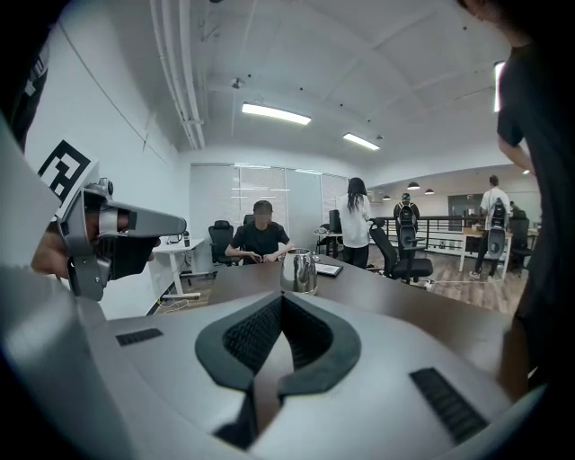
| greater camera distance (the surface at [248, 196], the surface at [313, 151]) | surface at [313, 151] |
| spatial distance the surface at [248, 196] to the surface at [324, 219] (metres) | 2.1 |
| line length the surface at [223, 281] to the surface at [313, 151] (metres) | 4.0 |
